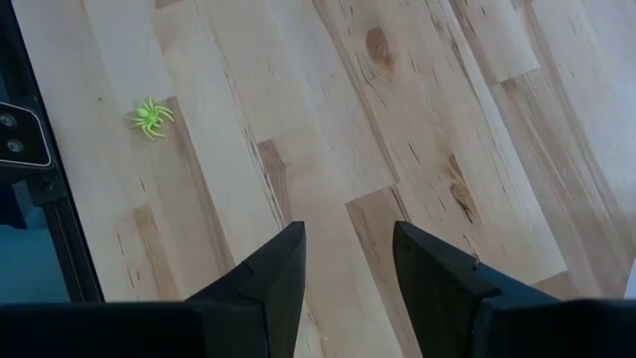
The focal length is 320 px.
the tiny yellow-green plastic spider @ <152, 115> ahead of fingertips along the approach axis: 6 in
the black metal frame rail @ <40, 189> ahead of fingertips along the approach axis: 5 in
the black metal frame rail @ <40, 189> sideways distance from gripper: Left: 9 in
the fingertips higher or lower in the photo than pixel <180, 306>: Higher
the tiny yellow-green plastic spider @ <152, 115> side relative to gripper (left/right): Left
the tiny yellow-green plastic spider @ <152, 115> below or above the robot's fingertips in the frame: Above
